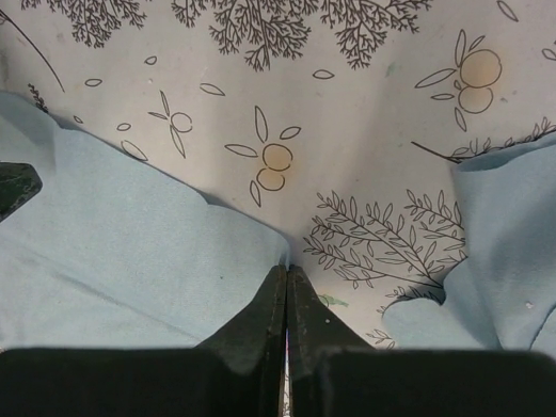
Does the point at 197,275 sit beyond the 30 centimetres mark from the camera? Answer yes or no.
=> No
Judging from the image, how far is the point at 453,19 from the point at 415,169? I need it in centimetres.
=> 4
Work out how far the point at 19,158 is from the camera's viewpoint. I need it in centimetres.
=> 15
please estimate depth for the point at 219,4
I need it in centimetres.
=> 11
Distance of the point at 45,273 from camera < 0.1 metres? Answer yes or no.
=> No
